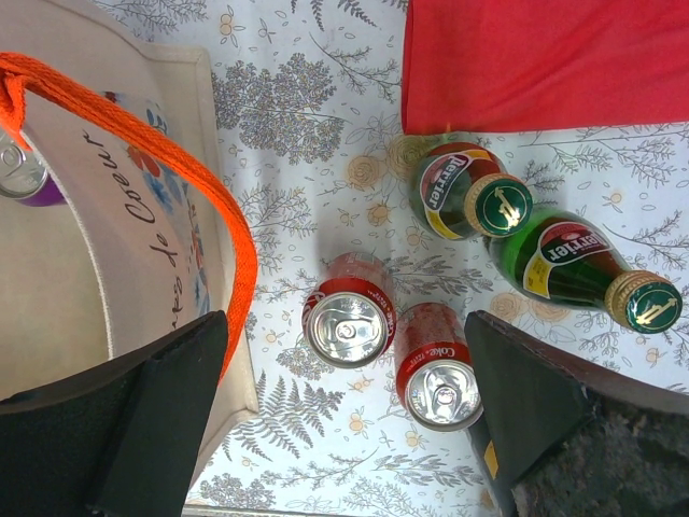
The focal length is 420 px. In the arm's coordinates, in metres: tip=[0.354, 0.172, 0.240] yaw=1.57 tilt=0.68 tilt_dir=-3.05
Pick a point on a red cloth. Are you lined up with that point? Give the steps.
Red cloth: at (493, 65)
Where the gripper would land, going straight down: (369, 233)
Gap right in the image: about 0.098 m
Gap up in the image: about 0.136 m
Image right, in the arm's axes = (cos(yaw), sin(yaw)) = (cos(1.57), sin(1.57)) = (0.001, 1.000)
Image up, in the arm's axes = (-sin(yaw), cos(yaw)) = (-1.000, 0.001)
Move = gap right * image right + gap up * image up = 0.098 * (0.001, 1.000) + 0.136 * (-1.000, 0.001) = (-0.136, 0.098) m
Goal = tip + move = (0.354, 0.172) + (-0.136, 0.098) = (0.218, 0.270) m
Length of the move = sqrt((-0.136)^2 + 0.098^2) = 0.168 m
Lined up (within 0.02 m)? 0.168 >= 0.02, so no
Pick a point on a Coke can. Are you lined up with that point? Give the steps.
Coke can: at (348, 317)
Where the gripper would land, going straight down: (369, 233)
Gap right in the image: about -0.010 m
Gap up in the image: about -0.041 m
Image right, in the arm's axes = (cos(yaw), sin(yaw)) = (cos(1.57), sin(1.57)) = (0.001, 1.000)
Image up, in the arm's axes = (-sin(yaw), cos(yaw)) = (-1.000, 0.001)
Move = gap right * image right + gap up * image up = -0.010 * (0.001, 1.000) + (-0.041) * (-1.000, 0.001) = (0.041, -0.010) m
Goal = tip + move = (0.354, 0.172) + (0.041, -0.010) = (0.395, 0.162) m
Length of the move = sqrt(0.041^2 + (-0.010)^2) = 0.042 m
Lined up (within 0.02 m)? 0.042 >= 0.02, so no
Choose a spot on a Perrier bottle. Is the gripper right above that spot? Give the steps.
Perrier bottle: at (561, 261)
Where the gripper would land, going straight down: (369, 233)
Gap right in the image: about 0.116 m
Gap up in the image: about 0.000 m
Image right, in the arm's axes = (cos(yaw), sin(yaw)) = (cos(1.57), sin(1.57)) = (0.001, 1.000)
Image up, in the arm's axes = (-sin(yaw), cos(yaw)) = (-1.000, 0.001)
Move = gap right * image right + gap up * image up = 0.116 * (0.001, 1.000) + 0.000 * (-1.000, 0.001) = (0.000, 0.116) m
Goal = tip + move = (0.354, 0.172) + (0.000, 0.116) = (0.354, 0.288) m
Length of the move = sqrt(0.000^2 + 0.116^2) = 0.116 m
Lined up (within 0.02 m)? 0.116 >= 0.02, so no
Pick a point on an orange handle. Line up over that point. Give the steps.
Orange handle: at (23, 72)
Where the gripper would land, going straight down: (369, 233)
Gap right in the image: about -0.110 m
Gap up in the image: about 0.084 m
Image right, in the arm's axes = (cos(yaw), sin(yaw)) = (cos(1.57), sin(1.57)) = (0.001, 1.000)
Image up, in the arm's axes = (-sin(yaw), cos(yaw)) = (-1.000, 0.001)
Move = gap right * image right + gap up * image up = -0.110 * (0.001, 1.000) + 0.084 * (-1.000, 0.001) = (-0.084, -0.110) m
Goal = tip + move = (0.354, 0.172) + (-0.084, -0.110) = (0.270, 0.062) m
Length of the move = sqrt((-0.084)^2 + (-0.110)^2) = 0.138 m
Lined up already (within 0.02 m)? 0.138 >= 0.02, so no
